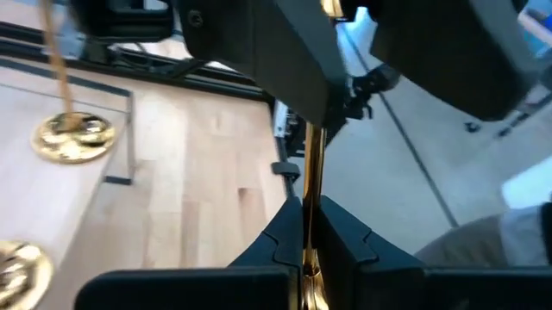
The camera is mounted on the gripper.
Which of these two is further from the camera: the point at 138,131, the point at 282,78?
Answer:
the point at 138,131
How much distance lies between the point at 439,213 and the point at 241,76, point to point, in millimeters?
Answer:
1904 mm
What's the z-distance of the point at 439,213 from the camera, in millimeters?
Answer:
1995 mm
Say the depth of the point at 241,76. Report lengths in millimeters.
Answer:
691 mm
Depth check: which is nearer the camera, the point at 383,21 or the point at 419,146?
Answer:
the point at 383,21
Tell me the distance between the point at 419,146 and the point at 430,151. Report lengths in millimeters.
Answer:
116 mm
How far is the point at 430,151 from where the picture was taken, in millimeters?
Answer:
2490 mm
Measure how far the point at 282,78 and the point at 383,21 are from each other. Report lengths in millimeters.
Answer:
64 mm
